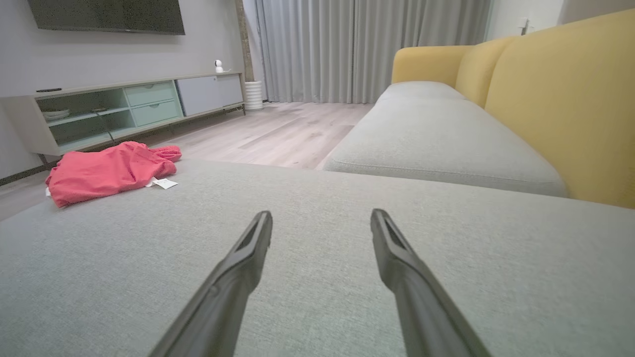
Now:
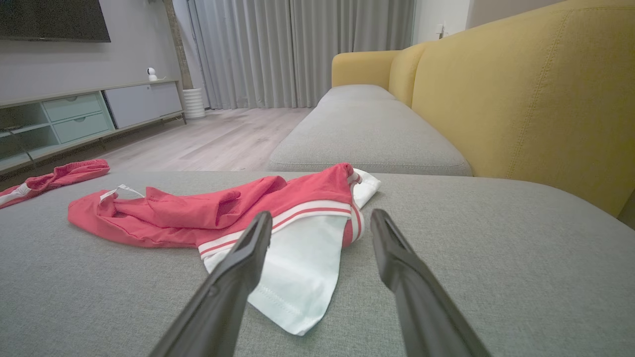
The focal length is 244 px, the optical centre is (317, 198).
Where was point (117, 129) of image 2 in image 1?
[185, 116]
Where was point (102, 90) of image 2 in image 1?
[175, 79]
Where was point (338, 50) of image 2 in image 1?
[401, 45]
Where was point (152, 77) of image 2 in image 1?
[218, 69]
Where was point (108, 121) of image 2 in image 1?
[178, 108]
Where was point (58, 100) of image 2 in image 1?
[138, 87]
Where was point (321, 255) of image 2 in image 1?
hidden
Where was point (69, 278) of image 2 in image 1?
[145, 268]
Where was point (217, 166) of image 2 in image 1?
[271, 158]
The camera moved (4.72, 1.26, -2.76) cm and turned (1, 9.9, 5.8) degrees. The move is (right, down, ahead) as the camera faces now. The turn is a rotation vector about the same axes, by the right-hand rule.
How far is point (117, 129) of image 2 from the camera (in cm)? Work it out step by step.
Match in image 1: (185, 116)
Lens distortion: small
With the camera's turn undone = (185, 116) rotated by (-1, -9.9, -5.8) degrees = (116, 129)
Disparity in x = 116 - 117 = -1 px, too small to triangulate
Depth by eye: about 201.7 cm
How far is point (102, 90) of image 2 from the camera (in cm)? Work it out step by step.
Match in image 1: (175, 79)
Lens distortion: too large to triangulate
Depth by eye: about 185.6 cm
